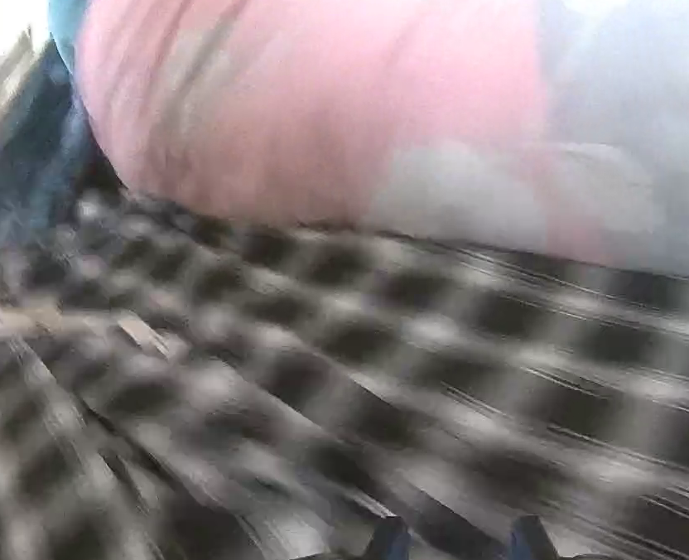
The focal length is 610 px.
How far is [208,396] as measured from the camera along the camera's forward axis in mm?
345

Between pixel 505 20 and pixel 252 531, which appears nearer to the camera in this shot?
pixel 252 531

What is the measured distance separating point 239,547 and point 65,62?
1.702 ft

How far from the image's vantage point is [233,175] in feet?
1.464

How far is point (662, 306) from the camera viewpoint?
32.1cm

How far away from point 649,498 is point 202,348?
11.08 inches

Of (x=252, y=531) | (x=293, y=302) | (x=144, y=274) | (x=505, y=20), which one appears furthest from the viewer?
(x=144, y=274)

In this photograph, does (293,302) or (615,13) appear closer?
(615,13)

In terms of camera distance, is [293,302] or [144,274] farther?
[144,274]

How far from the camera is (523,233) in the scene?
0.337 meters

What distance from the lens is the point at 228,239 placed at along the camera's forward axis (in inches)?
19.34

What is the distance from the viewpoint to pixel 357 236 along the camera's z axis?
0.413 meters

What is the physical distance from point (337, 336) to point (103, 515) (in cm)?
17.3

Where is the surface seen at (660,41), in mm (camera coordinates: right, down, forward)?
(151, -127, 272)

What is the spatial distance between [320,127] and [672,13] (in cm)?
21.5

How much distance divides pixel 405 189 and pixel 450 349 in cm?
9.8

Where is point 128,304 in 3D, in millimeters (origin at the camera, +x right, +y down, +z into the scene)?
(-169, 14, 471)

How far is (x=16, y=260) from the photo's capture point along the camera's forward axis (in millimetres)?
587

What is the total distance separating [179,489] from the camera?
0.287 metres

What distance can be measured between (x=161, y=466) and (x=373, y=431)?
11.2 centimetres

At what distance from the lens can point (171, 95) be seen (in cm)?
45.9

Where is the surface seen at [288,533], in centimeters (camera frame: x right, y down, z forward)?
(-2.6, 10.6, 25.1)

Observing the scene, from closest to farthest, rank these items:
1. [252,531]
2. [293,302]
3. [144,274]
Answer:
[252,531] → [293,302] → [144,274]
